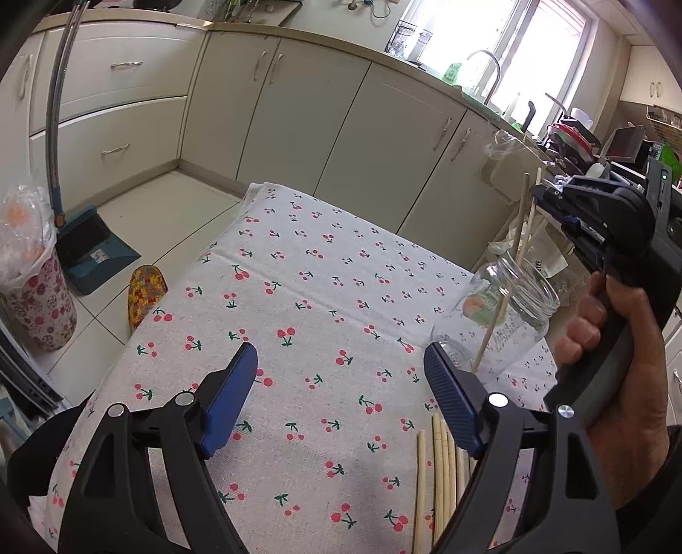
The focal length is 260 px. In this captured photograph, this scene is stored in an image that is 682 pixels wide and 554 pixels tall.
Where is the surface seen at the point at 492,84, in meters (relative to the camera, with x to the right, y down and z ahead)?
(0.873, -1.100, 0.996)

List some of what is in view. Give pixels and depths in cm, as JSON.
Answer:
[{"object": "cherry-print cloth", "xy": [299, 298], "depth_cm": 22.0}, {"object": "jar", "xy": [507, 315], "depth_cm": 16.1}]

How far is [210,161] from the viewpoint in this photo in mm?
1043

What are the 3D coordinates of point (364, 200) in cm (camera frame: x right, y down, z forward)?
(9.9, -30.4, 100.7)

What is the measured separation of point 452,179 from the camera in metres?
0.860

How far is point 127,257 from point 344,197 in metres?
0.826

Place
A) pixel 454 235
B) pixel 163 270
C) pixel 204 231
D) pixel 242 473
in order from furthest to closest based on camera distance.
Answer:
1. pixel 454 235
2. pixel 204 231
3. pixel 163 270
4. pixel 242 473

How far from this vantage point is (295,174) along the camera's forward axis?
1.010 m

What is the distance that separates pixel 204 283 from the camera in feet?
0.618

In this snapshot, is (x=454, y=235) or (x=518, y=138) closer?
(x=518, y=138)

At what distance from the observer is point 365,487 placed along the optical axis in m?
0.123

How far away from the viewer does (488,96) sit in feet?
3.230

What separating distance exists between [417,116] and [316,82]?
39.0 centimetres

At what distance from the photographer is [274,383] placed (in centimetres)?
15.7

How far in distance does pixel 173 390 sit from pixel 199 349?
0.113 ft

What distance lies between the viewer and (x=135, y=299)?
1.423 feet

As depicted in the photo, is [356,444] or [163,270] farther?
[163,270]

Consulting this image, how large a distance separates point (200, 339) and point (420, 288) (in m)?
0.252
